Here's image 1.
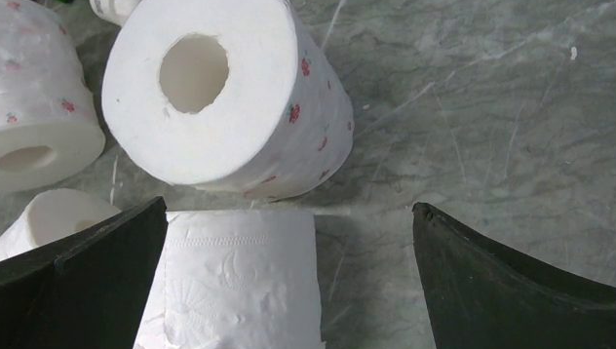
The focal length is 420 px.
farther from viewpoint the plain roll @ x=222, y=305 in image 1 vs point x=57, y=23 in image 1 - Point x=57, y=23 in image 1
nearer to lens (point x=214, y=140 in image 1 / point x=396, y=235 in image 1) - Point x=214, y=140 in image 1
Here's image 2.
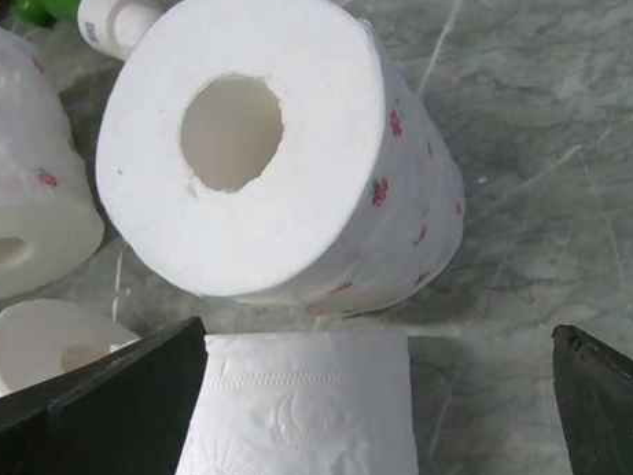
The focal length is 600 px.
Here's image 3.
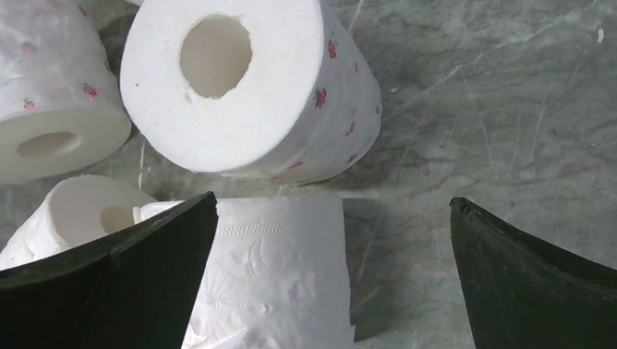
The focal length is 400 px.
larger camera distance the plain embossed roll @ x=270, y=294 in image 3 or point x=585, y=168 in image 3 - Point x=585, y=168 in image 3
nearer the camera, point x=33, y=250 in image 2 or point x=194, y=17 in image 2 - Point x=194, y=17 in image 2
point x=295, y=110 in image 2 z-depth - 19 centimeters
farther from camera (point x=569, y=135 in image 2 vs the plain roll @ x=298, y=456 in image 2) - Point x=569, y=135 in image 2
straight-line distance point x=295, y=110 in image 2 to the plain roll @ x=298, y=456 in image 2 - 11 centimeters
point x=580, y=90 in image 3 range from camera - 23 centimeters
